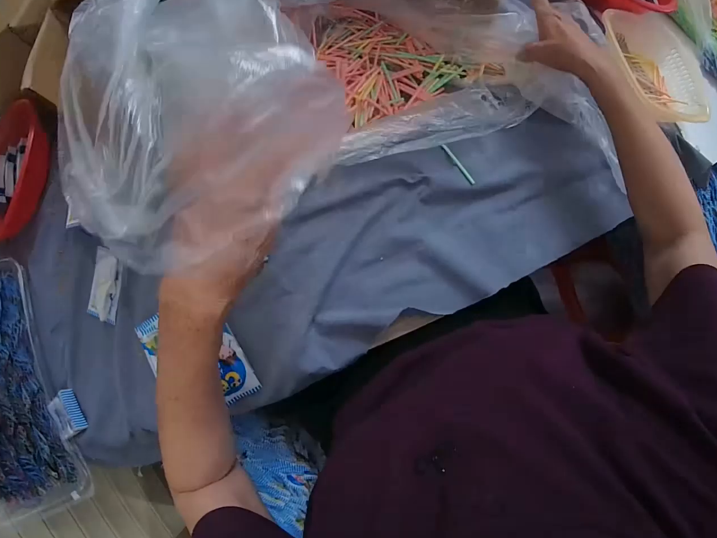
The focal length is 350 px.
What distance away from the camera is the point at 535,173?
1.186 ft

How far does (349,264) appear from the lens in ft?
1.227

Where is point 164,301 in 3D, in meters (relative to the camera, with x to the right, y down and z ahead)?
(-0.135, 0.024, 0.215)

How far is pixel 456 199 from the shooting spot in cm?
36.9

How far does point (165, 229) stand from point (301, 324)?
0.236 m

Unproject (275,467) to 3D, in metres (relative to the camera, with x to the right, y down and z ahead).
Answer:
(-0.152, 0.354, 0.539)

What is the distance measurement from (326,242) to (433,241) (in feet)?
0.381

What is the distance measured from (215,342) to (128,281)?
280mm

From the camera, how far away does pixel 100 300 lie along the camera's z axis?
0.387 metres

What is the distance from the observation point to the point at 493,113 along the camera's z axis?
31.6 cm

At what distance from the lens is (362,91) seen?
373 mm

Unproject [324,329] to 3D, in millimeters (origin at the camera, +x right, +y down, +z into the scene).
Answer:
(-37, 65, 372)

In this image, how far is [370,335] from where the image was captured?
0.370 meters

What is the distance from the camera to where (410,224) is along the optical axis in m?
0.373

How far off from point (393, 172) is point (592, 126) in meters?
0.262

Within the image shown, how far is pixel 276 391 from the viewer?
380 mm

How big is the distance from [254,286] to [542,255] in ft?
1.088
